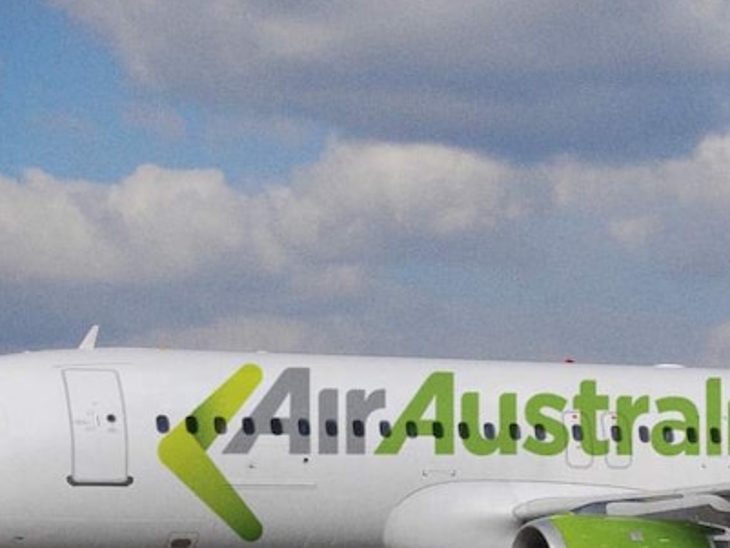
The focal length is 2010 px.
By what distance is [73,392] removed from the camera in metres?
24.6

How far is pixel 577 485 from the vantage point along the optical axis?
26487mm

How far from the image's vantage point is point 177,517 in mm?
24586

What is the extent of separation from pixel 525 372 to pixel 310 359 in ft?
10.1

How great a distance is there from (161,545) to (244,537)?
1.03m

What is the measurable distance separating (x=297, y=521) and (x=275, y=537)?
13.3 inches

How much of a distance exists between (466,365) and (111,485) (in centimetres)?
534

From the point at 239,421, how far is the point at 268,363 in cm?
105

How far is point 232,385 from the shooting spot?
25.3m

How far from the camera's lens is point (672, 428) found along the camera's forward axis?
89.9 ft

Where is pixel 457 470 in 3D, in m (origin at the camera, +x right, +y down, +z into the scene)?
(1.19, 2.54, 25.90)

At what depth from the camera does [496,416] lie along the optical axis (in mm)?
26396

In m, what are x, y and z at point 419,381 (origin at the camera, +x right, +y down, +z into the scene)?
(0.71, 1.40, 26.28)

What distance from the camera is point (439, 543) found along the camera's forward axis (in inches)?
1000

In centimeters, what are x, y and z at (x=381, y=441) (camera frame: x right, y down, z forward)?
(21, 213, 2560)

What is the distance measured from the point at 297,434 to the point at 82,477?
2.78 metres

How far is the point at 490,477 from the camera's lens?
85.4ft

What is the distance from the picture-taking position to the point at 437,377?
86.7ft
